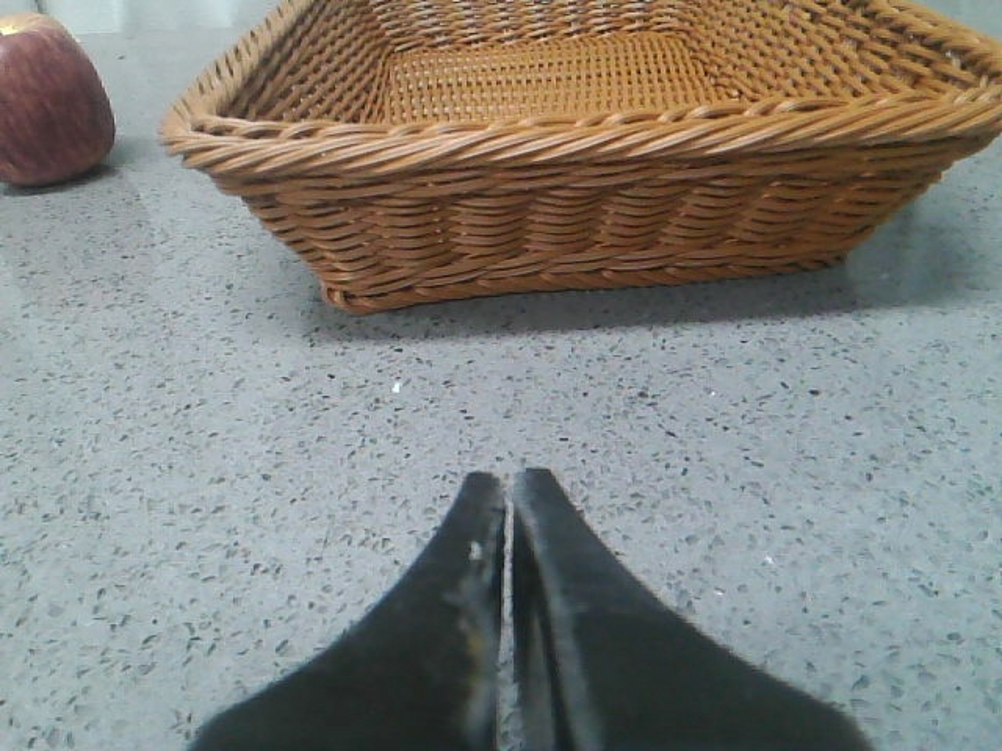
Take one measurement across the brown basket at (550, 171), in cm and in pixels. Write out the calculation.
Physical size ≈ 20.4 cm
Edges: (180, 156), (966, 156)
Size in the image = 966 - 180 = 786 px
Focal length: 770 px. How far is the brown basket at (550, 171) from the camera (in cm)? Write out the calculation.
Distance = focal length × physical size / size in the image = 770 × 20.4 / 786 = 20.0 cm
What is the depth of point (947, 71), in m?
0.236
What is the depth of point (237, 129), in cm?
19.3
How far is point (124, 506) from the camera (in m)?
0.186
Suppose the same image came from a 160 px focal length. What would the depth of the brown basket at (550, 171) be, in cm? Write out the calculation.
Distance = focal length × physical size / size in the image = 160 × 20.4 / 786 = 4.2 cm
